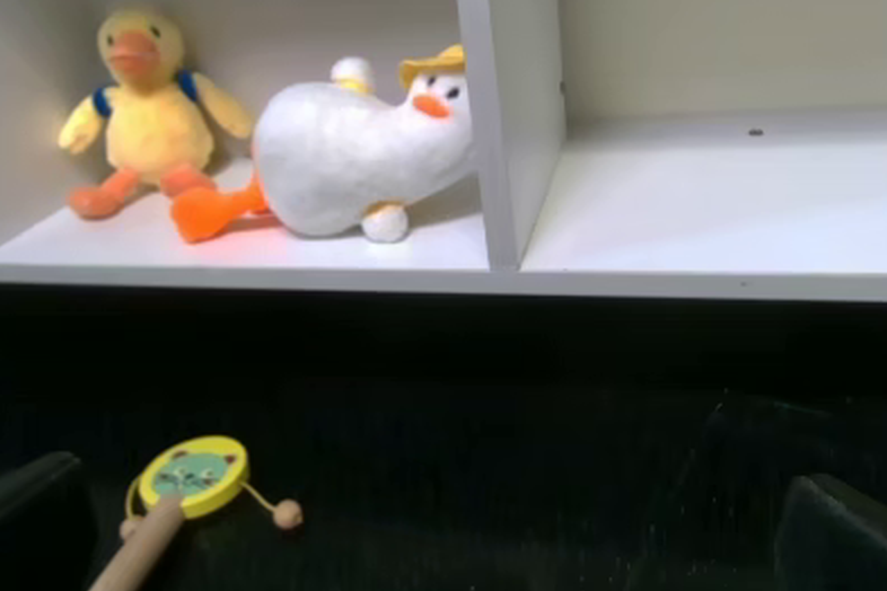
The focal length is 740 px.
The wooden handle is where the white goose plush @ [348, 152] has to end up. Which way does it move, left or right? left
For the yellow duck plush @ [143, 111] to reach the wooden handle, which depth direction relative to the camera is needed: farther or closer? closer
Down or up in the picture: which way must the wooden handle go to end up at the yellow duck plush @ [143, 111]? up
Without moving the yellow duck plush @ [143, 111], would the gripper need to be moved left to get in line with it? yep
